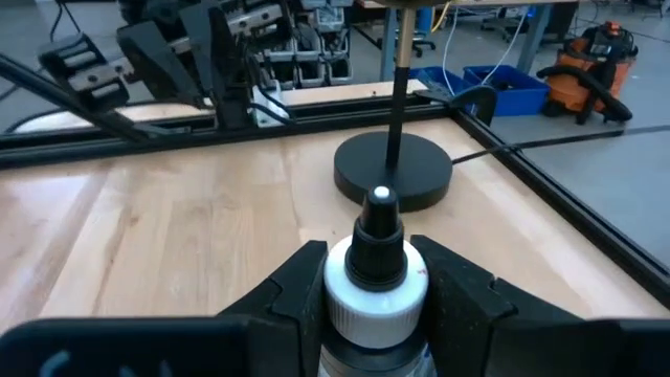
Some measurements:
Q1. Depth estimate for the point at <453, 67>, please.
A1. 2976 mm

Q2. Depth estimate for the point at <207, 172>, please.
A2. 460 mm

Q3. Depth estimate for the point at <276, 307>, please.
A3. 62 mm

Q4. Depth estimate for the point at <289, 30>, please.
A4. 293 mm

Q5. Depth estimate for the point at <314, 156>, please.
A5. 491 mm

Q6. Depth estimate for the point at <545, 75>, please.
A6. 2440 mm

